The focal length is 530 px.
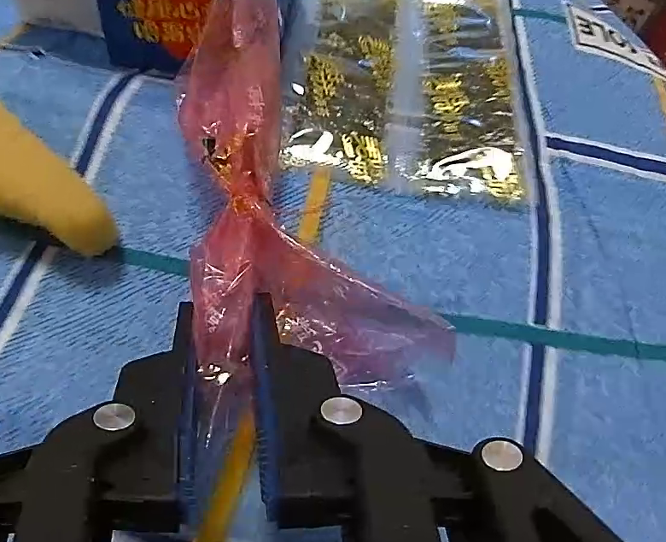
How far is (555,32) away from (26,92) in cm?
23.5

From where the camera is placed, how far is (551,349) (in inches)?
5.92

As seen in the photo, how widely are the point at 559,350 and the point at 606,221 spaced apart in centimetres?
5.4

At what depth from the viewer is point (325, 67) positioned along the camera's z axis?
0.196m

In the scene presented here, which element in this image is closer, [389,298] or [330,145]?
[389,298]

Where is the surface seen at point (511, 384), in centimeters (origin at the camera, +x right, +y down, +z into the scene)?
(5.2, 3.3, 14.5)

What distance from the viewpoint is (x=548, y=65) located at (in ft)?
0.676

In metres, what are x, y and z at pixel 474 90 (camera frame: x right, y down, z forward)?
(0.058, -0.068, 0.196)

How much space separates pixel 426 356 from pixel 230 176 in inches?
2.88

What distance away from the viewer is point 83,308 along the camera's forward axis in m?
0.141

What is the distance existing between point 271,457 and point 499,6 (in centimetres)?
22.8

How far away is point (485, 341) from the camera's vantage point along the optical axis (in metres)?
0.150

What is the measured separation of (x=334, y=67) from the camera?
0.646 feet

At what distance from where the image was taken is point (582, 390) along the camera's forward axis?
0.145 metres

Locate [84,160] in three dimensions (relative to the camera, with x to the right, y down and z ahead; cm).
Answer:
(-8.5, -3.7, 16.4)

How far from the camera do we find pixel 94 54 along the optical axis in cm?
19.5

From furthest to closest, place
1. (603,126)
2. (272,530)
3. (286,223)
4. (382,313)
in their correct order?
(603,126) → (286,223) → (382,313) → (272,530)

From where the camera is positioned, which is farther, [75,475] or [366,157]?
[366,157]

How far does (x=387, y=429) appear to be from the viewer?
0.079m

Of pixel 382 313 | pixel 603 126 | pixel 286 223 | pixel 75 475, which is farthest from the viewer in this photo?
pixel 603 126

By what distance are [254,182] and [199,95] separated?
0.101 ft

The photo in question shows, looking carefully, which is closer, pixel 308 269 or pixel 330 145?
pixel 308 269

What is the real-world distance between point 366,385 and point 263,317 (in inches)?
1.78
